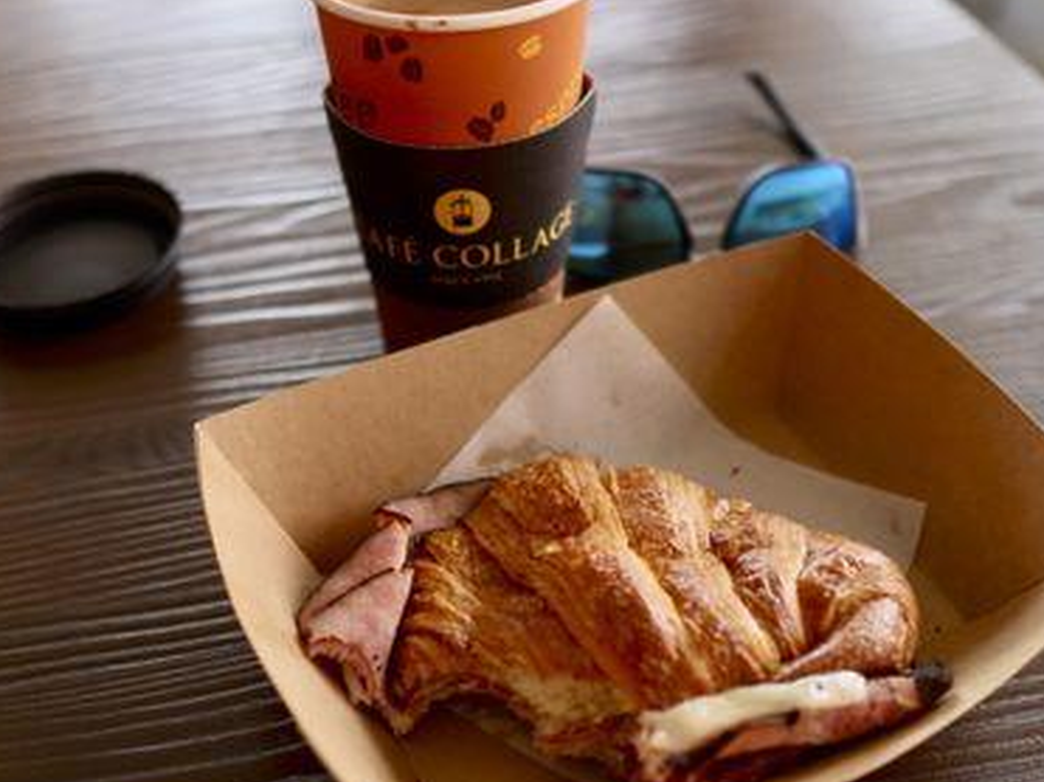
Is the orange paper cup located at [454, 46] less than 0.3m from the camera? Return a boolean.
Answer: False
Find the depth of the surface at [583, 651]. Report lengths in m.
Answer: 0.454m from the camera.
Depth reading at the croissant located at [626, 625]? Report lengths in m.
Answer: Roughly 0.450m.
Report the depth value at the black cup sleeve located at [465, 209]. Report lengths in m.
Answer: Depth: 0.524m.
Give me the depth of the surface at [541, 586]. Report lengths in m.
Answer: Approximately 0.468m.
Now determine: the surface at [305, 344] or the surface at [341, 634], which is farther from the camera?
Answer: That would be the surface at [305, 344].
